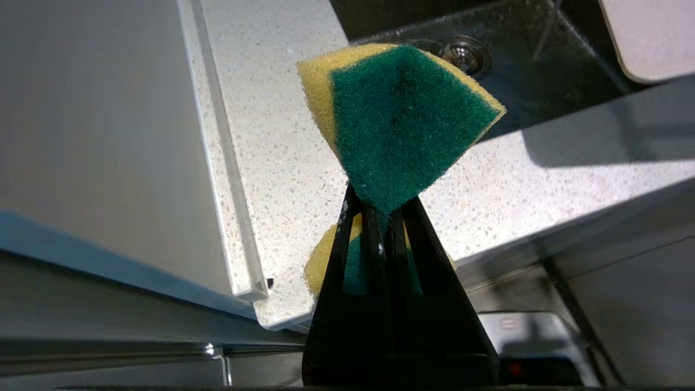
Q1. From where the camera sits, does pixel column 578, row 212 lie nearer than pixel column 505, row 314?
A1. yes

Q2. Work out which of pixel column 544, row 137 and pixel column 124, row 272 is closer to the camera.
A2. pixel column 124, row 272

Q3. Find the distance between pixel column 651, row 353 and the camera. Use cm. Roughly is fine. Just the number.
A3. 79

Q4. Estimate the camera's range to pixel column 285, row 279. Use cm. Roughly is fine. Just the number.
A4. 31

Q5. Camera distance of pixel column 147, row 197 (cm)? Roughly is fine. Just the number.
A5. 18

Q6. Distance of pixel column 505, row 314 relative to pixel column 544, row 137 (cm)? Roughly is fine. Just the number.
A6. 67

